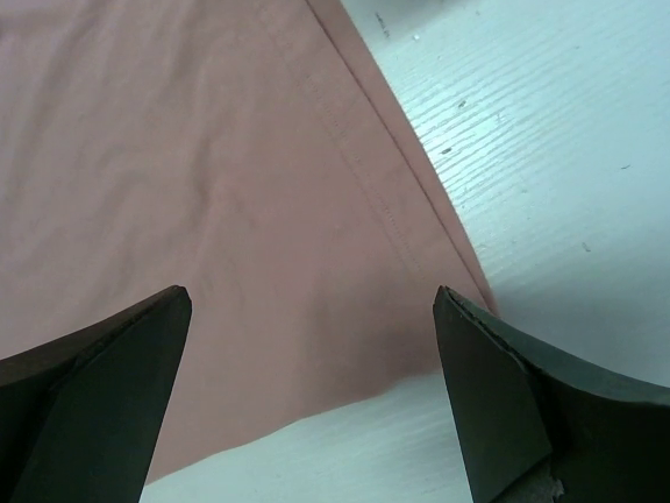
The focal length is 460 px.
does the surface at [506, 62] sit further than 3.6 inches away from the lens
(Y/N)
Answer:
Y
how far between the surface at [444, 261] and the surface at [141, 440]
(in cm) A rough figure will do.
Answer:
15
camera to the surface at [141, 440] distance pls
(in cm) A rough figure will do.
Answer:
11
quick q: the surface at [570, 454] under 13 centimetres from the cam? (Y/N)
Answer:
Y
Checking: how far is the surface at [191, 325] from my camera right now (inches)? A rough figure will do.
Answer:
10
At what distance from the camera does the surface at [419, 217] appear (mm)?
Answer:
216
